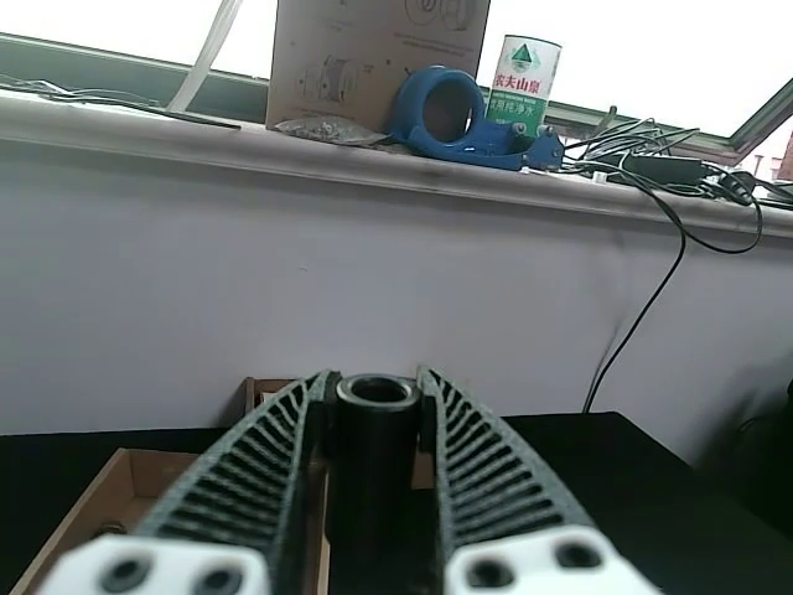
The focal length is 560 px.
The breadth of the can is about 0.056 meters.
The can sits 0.532 meters from the camera.
